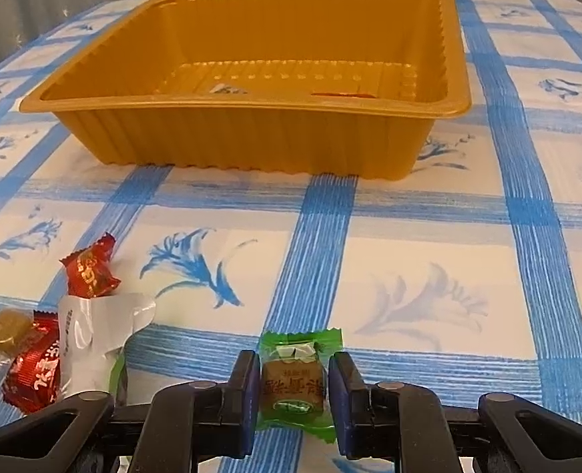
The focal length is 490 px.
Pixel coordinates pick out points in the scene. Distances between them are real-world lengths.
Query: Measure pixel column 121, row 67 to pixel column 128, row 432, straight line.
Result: 34.9 cm
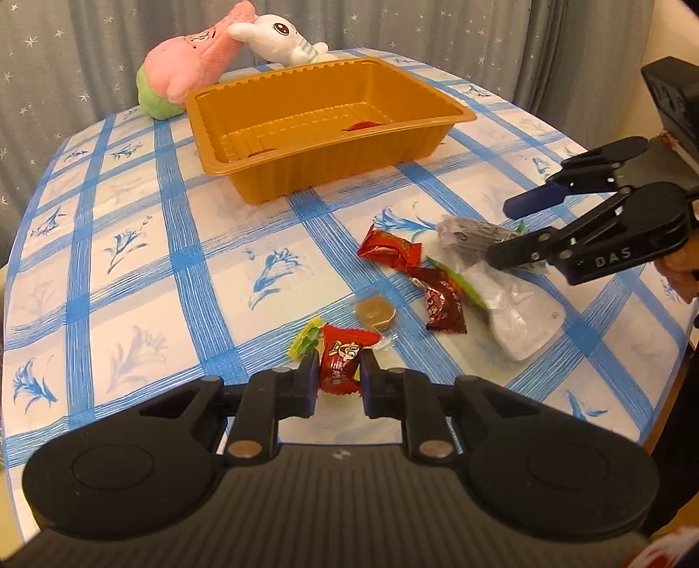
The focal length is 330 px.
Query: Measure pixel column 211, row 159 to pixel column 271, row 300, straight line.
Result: 11.9 cm
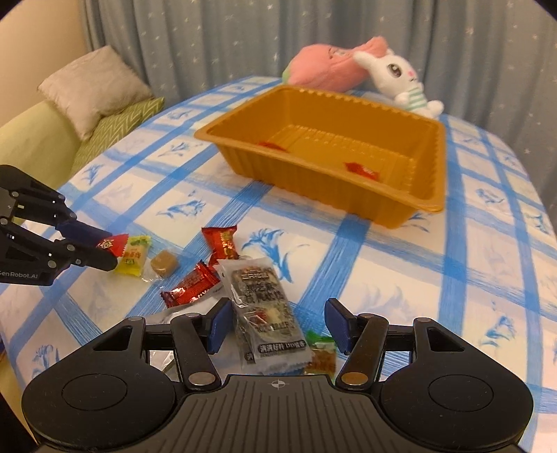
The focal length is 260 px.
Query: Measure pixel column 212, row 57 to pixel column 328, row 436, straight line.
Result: 104.8 cm
